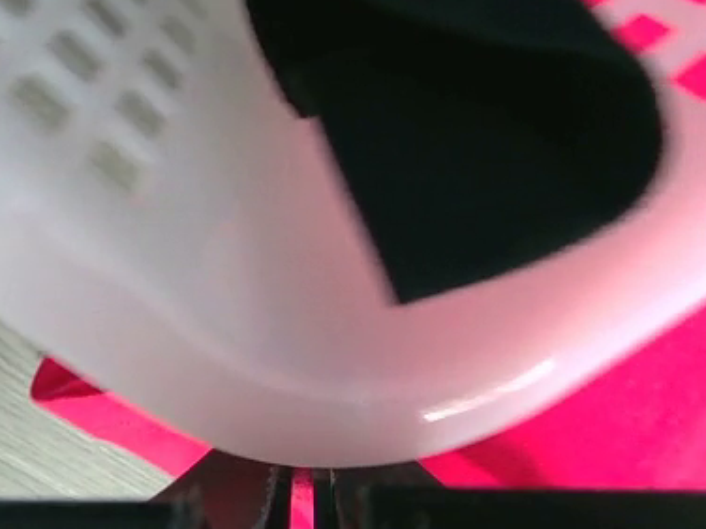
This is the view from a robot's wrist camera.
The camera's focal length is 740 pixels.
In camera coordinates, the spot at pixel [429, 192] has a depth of 8.7 centimetres.
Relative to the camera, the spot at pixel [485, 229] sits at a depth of 8.3 centimetres.
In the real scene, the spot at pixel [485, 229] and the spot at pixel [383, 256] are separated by 1.2 centimetres, point to point.
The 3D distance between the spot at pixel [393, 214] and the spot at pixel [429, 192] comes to 0.5 centimetres.
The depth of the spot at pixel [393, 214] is 8.6 centimetres.
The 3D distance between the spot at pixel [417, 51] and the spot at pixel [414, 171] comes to 2.0 centimetres.
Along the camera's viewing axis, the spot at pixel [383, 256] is 8.4 centimetres out.
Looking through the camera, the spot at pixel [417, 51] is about 9.9 centimetres away.
